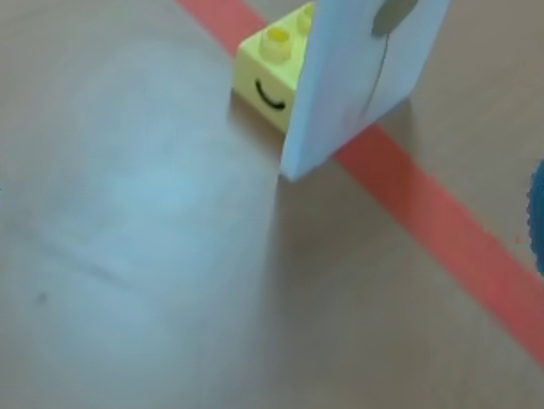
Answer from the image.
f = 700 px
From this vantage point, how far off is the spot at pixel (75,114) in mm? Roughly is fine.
198 millimeters
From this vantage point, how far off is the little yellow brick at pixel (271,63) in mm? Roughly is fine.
196 millimeters
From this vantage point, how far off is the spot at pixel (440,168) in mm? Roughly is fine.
213 millimeters
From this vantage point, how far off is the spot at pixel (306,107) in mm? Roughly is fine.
171 millimeters
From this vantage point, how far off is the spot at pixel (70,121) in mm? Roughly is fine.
197 millimeters
